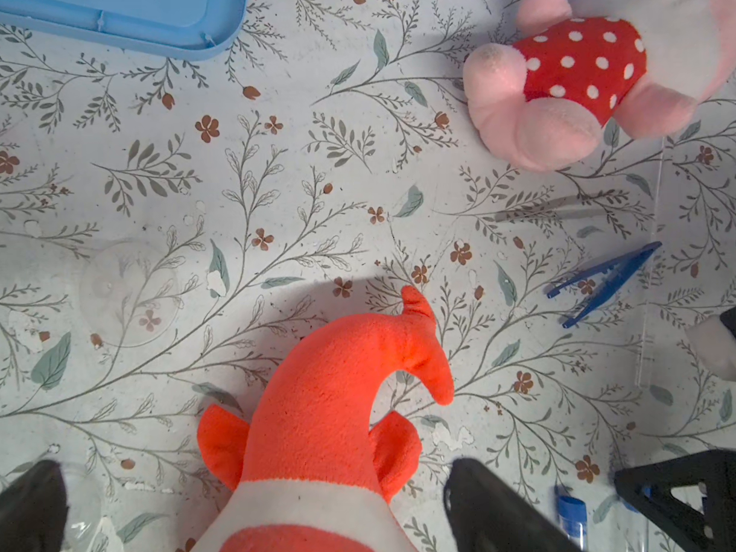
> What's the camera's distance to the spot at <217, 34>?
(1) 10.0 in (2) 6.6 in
1
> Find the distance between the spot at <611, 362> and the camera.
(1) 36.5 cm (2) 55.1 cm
1
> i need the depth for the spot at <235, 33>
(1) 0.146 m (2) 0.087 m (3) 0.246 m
3
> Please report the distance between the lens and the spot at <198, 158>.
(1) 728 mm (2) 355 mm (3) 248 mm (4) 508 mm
3
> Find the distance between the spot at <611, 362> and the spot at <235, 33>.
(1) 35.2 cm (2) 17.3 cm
1
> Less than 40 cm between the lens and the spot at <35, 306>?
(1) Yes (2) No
1
